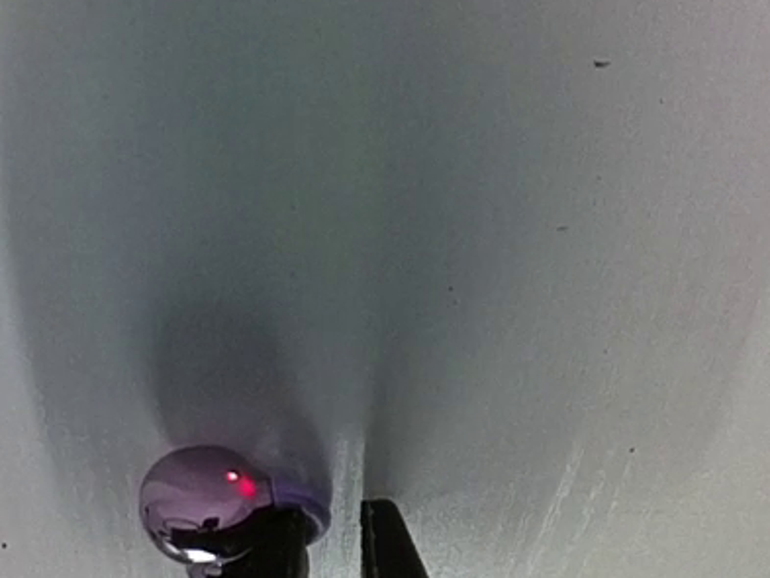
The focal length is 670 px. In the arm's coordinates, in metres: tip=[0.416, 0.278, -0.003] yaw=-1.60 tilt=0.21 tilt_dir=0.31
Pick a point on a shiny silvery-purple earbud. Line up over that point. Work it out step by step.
Shiny silvery-purple earbud: at (202, 498)
Going straight down, the gripper lands at: (335, 528)
Offset right in the picture ≈ -0.018 m
Offset up in the picture ≈ 0.010 m
Picture right, in the arm's axes = (cos(yaw), sin(yaw)) = (cos(-1.60), sin(-1.60)) = (-0.029, -1.000)
Picture up, in the arm's axes = (-sin(yaw), cos(yaw)) = (1.000, -0.029)
Move = offset right × picture right + offset up × picture up = -0.018 × (-0.029, -1.000) + 0.010 × (1.000, -0.029) = (0.011, 0.018) m
New position = tip + move = (0.416, 0.278) + (0.011, 0.018) = (0.427, 0.296) m
Distance to move = √(0.011² + 0.018²) = 0.021 m
Lined up before the move (within 0.02 m)? 0.021 ≥ 0.02, so no
